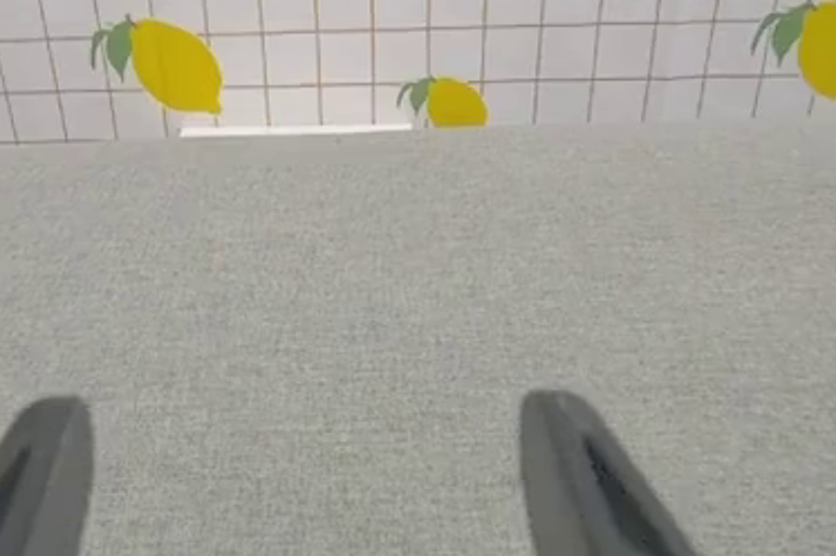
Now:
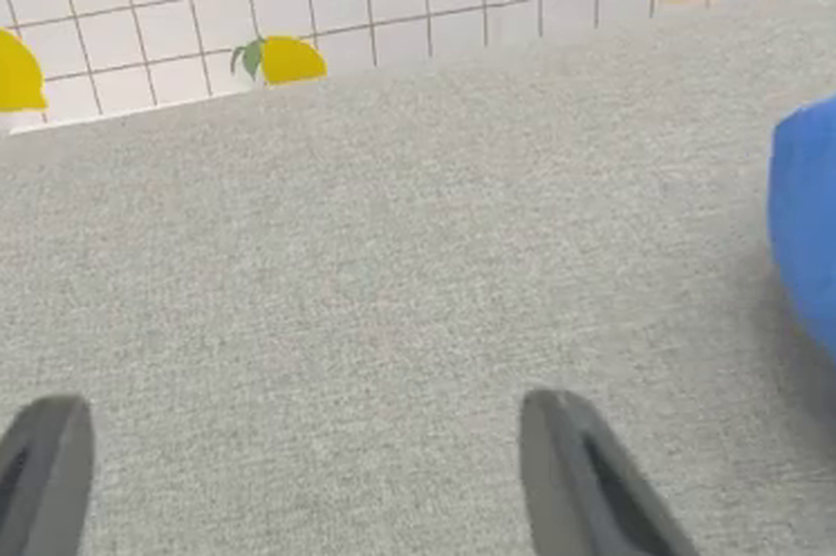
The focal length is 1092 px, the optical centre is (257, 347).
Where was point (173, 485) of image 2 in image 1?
[393, 448]
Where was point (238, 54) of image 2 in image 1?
[407, 90]
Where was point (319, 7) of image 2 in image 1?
[490, 57]
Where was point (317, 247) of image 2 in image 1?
[520, 273]
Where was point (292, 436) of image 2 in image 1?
[496, 424]
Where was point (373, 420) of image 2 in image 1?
hidden
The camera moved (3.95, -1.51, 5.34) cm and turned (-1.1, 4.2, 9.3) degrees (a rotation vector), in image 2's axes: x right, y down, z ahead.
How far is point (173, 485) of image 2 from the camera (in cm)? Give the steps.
Match in image 1: (393, 448)
Lens distortion: small
Corrected for the turn = (393, 448) rotated by (1.1, -4.2, -9.3) degrees = (325, 410)
Shift in x = 325 − 173 = 152 px
Pixels from centre = 325 − 257 = 68 px
Depth = (focal length × move right − pixels from centre × move ahead) ÷ shift = (1092 × 3.95 − 68 × 5.34) ÷ 152 = (4313.4 − 363.12) ÷ 152 = 3950.28 ÷ 152 = 26.0 cm
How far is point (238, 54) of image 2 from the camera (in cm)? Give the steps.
Match in image 1: (407, 90)
Lens distortion: small
Corrected for the turn = (407, 90) rotated by (1.1, -4.2, -9.3) degrees = (282, 55)
Shift in x = 282 − 238 = 44 px
Pixels from centre = 282 − 257 = 25 px
Depth = (focal length × move right − pixels from centre × move ahead) ÷ shift = (1092 × 3.95 − 25 × 5.34) ÷ 44 = (4313.4 − 133.5) ÷ 44 = 4179.9 ÷ 44 = 95.0 cm
